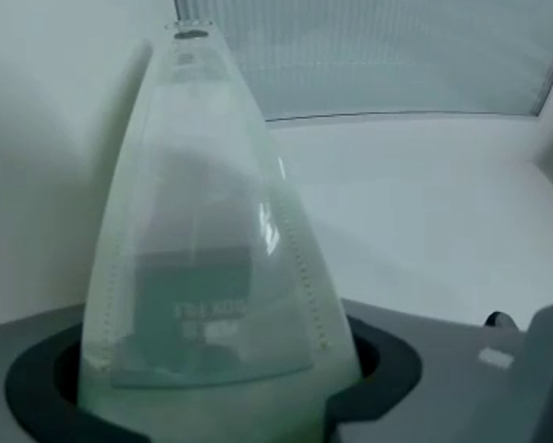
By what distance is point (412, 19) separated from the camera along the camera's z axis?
466 mm

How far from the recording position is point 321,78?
0.580 metres

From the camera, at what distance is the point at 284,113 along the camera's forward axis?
64.8 cm

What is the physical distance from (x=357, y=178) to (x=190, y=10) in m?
0.789

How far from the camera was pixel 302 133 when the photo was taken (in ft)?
2.311

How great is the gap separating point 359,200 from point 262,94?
534 millimetres

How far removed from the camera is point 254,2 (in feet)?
1.301

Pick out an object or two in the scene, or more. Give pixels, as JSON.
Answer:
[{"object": "packet", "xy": [203, 240]}]

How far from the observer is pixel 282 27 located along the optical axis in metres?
0.455

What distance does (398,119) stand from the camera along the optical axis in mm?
721

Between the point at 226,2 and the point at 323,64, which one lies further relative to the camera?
the point at 323,64

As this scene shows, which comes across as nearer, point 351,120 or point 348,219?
point 351,120

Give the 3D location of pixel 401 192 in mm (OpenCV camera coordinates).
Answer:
(501, -103, 919)

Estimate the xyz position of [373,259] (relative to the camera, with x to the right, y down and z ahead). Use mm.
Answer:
(313, 126, 769)

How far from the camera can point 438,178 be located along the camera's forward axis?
38.21 inches

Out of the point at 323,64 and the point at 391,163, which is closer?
the point at 323,64

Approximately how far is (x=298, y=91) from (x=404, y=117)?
15.26 inches

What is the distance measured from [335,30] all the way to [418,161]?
0.617 meters
